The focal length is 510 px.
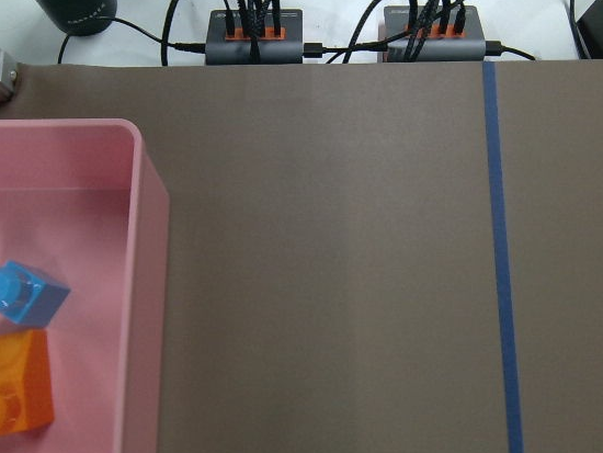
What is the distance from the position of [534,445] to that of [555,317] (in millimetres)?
90

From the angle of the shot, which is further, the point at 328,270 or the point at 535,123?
the point at 535,123

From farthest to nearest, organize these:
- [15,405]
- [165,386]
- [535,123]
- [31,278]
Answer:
[535,123] → [165,386] → [31,278] → [15,405]

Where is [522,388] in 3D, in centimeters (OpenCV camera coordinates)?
(15.4, 11.3, 35.3)

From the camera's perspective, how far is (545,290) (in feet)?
1.21

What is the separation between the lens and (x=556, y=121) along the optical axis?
39.9cm

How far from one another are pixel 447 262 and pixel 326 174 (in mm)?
112

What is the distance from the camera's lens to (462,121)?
399mm

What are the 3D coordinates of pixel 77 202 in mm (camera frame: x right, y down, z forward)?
(-169, -18, 381)

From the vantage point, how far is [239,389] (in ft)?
1.15

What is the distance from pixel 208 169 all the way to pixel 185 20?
0.782 ft

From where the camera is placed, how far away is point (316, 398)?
1.150 ft

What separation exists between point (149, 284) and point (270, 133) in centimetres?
15.3

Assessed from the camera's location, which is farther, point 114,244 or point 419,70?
point 419,70

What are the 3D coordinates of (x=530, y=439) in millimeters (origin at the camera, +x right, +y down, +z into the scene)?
(157, 146, 345)

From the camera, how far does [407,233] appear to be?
37.8cm

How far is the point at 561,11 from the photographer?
537mm

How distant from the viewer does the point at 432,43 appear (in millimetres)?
490

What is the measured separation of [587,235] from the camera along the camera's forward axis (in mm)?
378

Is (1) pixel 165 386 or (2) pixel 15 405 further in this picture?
(1) pixel 165 386

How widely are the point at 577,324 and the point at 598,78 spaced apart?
19.7 cm

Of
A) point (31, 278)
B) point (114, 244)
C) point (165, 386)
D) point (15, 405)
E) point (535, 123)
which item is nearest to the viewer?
point (15, 405)

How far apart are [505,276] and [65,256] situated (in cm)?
32.4
